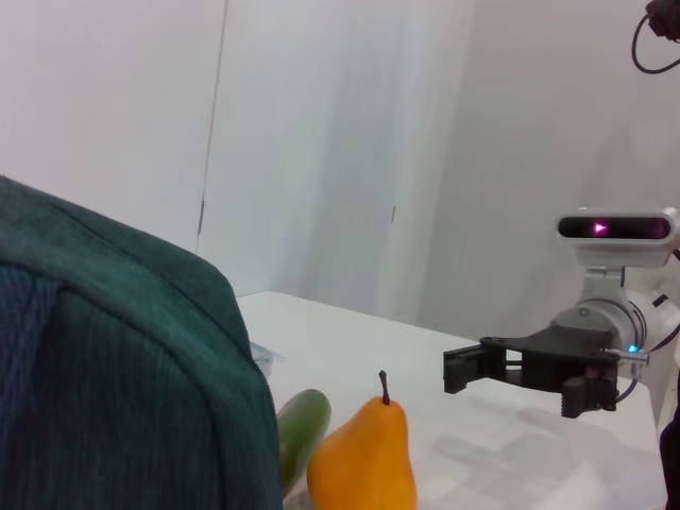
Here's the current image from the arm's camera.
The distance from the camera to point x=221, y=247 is 89.1 cm.
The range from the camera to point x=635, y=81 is 155.0 cm.
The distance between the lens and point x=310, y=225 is 111.0 cm.
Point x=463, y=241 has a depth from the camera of 169.2 cm.
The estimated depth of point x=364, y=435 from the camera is 39.2 cm.
